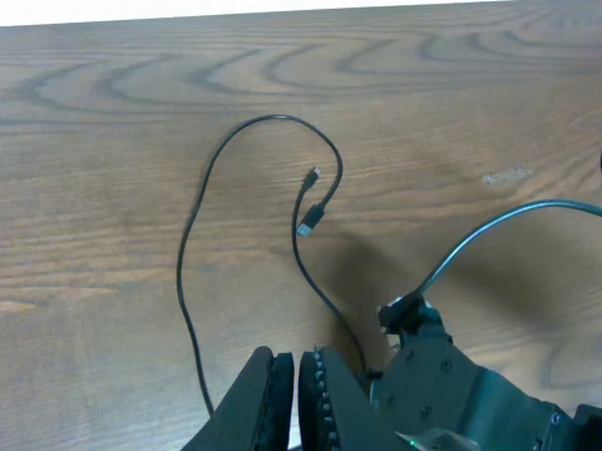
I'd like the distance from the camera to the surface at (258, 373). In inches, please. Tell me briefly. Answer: 3.1 in from the camera.
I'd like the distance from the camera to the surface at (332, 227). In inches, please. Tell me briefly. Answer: 19.2 in from the camera.
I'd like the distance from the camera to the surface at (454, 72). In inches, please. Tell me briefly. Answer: 23.9 in from the camera.
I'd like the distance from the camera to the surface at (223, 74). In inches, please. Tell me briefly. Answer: 20.8 in from the camera.
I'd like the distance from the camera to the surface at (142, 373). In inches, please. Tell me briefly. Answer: 15.6 in from the camera.
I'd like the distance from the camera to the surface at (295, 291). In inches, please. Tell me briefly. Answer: 17.9 in from the camera.
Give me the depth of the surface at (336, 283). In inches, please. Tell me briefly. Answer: Its depth is about 18.3 in.
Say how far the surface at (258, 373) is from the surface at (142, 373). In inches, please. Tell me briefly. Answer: Around 14.6 in, point to point.
